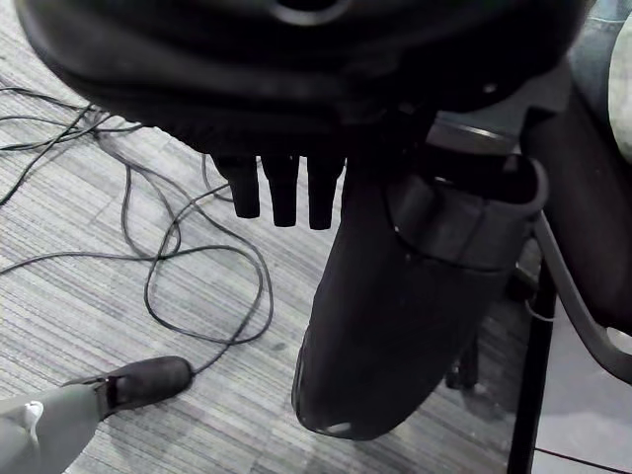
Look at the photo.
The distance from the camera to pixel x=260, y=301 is 0.64 meters.
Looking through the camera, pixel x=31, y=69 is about 0.60 meters away.
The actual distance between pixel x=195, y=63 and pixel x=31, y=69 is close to 0.88 meters.
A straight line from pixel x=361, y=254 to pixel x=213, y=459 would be 0.63 meters long.
